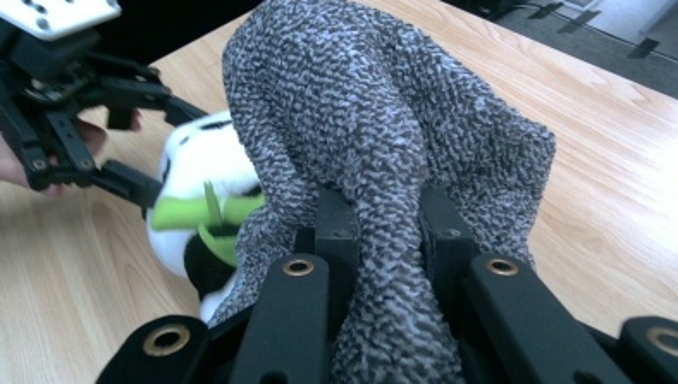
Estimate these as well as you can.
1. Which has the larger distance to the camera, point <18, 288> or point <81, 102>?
point <18, 288>
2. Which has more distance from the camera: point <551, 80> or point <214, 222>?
point <551, 80>
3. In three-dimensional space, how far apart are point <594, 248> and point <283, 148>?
269 millimetres
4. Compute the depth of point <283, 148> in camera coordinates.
108 millimetres
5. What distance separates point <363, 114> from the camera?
92 millimetres
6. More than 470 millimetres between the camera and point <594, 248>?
nope
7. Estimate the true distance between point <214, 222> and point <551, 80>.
362 millimetres
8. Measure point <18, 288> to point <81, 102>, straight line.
181 millimetres
